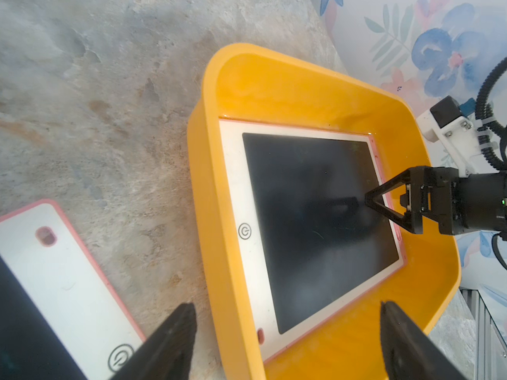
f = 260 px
Q: camera view, up or down, to get the fingers pointed at the yellow storage box seen at (259, 85)
A: Up
Q: How far in front of the tool tip does the yellow storage box seen at (259, 85) sit along the approach axis, ignoring sideways offset? Answer in centimeters.
A: Approximately 16.2 centimetres
Q: Based on this wrist cam shot, is the tablet seen at (321, 248) left of where the TCP is now? Write 1 for yes and 0 for no.
A: 0
Q: How far does the arm still need to advance before the fingertips are even with the tablet seen at (321, 248)? Answer in centimeters.
A: Approximately 14.6 centimetres
Q: Lateral offset direction of the yellow storage box seen at (259, 85) relative to the TCP: left or right?
A: Left
